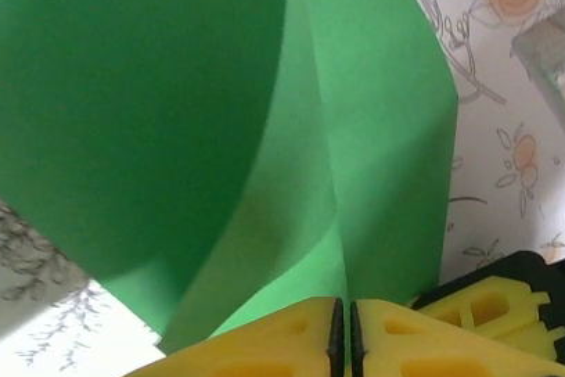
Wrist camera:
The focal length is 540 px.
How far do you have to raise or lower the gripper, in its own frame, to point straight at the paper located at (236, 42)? Move 39 mm up.
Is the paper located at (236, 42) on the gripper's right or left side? Should be left.
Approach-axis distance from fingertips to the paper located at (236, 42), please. That'd be 37 mm.
